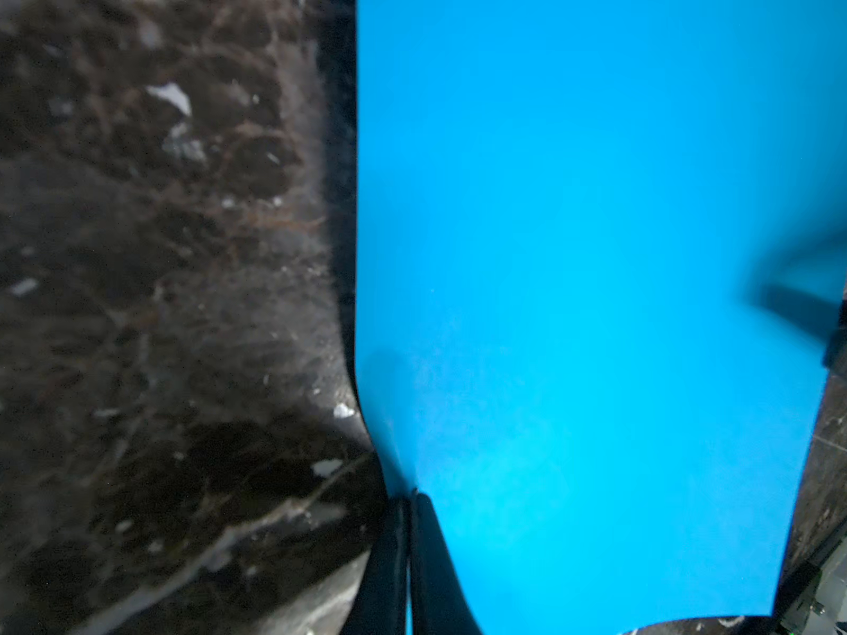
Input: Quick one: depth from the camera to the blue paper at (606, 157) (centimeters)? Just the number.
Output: 8.3
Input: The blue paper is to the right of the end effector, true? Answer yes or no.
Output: yes
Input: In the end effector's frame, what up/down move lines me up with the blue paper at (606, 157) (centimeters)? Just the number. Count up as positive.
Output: 8.0
